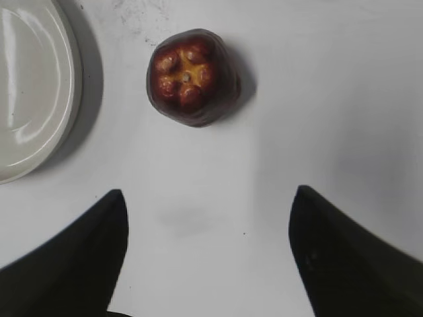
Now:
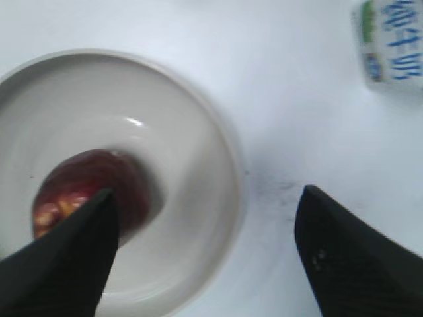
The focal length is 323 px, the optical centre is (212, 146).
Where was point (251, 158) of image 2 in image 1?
out of view
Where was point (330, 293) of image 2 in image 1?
on the gripper
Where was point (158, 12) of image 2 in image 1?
out of view
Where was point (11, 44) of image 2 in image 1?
out of view
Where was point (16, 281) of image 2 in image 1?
on the gripper
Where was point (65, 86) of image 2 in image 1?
out of view
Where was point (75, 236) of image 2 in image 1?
on the gripper
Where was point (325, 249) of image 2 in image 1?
on the gripper
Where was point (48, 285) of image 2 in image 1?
on the gripper
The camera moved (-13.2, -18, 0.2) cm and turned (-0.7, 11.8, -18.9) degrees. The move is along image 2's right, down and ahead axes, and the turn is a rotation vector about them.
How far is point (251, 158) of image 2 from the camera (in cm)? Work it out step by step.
In image 1: out of view, so can't triangulate
Estimated depth ≈ 25.2 cm
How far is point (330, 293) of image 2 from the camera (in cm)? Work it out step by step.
In image 1: it moves with the camera, so can't triangulate
Estimated depth ≈ 9.9 cm
